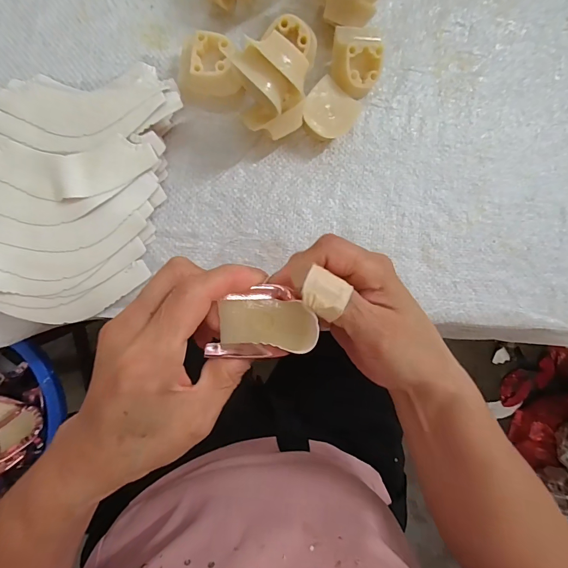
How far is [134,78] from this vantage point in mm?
254

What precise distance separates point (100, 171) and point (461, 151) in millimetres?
286

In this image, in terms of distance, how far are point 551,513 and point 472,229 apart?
0.679ft

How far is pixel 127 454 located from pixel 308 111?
24.7 cm

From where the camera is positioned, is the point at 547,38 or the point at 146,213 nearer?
the point at 146,213

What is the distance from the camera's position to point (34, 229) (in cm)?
24.2

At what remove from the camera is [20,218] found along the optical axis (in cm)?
24.0

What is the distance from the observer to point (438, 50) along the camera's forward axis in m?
0.303

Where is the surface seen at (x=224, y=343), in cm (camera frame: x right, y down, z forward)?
(-3.2, 3.2, 19.0)

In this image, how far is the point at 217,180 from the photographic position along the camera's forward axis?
272mm

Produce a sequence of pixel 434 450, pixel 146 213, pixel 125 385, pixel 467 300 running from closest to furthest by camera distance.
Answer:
1. pixel 125 385
2. pixel 434 450
3. pixel 146 213
4. pixel 467 300

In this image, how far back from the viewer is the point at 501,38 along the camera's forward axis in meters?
0.311

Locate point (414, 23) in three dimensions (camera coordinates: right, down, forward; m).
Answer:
(0.110, -0.220, 0.300)

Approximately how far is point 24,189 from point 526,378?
4.254 feet

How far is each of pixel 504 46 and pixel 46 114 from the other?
0.373m

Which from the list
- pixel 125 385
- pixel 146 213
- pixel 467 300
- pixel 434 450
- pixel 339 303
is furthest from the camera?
pixel 467 300

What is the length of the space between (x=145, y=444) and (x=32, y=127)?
0.224m

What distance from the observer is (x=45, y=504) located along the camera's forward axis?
174mm

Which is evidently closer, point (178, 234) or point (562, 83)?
point (178, 234)

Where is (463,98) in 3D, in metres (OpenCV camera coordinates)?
(0.154, -0.159, 0.304)

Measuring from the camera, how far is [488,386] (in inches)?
42.04

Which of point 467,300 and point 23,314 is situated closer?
point 23,314

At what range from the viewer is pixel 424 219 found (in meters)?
0.296
